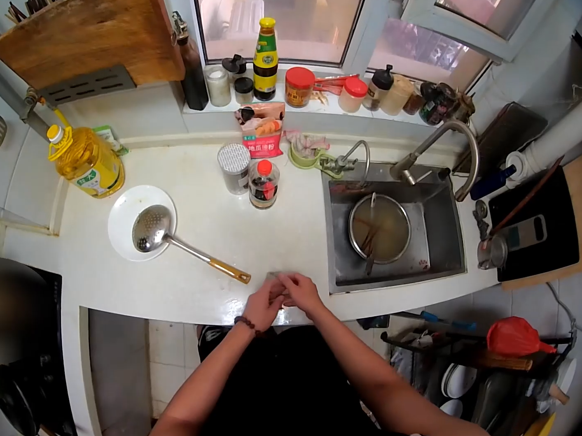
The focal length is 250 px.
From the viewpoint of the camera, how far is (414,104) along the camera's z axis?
723 millimetres

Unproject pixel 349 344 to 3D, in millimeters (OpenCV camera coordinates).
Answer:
(119, 245, 439)

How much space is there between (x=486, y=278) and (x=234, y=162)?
107.2 centimetres

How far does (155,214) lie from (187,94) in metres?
0.36

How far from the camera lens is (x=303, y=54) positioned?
0.85 metres

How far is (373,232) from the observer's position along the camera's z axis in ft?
3.09

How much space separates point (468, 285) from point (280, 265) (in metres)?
0.78

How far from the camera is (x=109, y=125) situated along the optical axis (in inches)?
25.59

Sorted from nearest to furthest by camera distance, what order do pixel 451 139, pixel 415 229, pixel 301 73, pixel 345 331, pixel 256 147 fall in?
pixel 345 331 → pixel 301 73 → pixel 256 147 → pixel 451 139 → pixel 415 229

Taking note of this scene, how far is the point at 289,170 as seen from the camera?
2.689ft

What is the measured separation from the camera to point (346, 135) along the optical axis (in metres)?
0.78

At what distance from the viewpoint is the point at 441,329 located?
1143 mm

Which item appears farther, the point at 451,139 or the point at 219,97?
the point at 451,139

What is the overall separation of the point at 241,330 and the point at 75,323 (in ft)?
2.21

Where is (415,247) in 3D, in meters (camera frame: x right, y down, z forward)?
(0.547, 0.134, 1.014)

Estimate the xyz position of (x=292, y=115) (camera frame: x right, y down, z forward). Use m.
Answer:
(0.008, -0.309, 0.720)

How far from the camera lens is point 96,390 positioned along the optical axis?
23.41 inches

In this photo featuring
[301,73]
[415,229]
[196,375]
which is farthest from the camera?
[415,229]

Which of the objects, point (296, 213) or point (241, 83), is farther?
point (296, 213)

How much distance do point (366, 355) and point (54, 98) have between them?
2.912 feet

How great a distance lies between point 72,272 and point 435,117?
1.38 metres

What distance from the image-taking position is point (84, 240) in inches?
25.14

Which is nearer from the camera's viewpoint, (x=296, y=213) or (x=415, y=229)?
(x=296, y=213)
